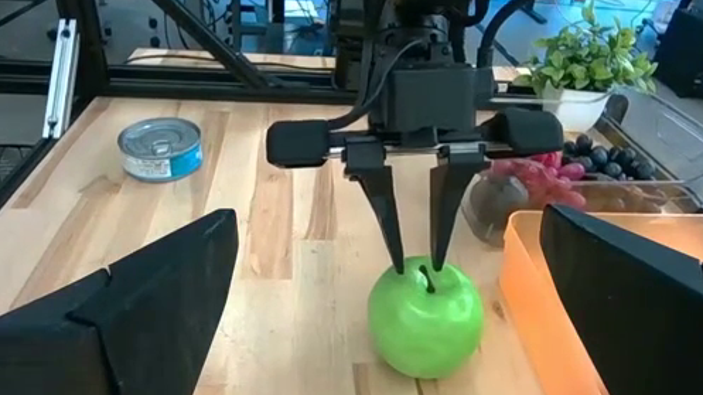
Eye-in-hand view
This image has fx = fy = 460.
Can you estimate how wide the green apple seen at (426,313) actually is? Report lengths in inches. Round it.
Around 3in across.
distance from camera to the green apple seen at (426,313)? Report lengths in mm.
It's about 292mm away.
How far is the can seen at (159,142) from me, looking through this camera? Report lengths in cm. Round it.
Somewhere near 49cm.
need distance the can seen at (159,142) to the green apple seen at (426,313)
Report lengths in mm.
Best guess: 345mm.
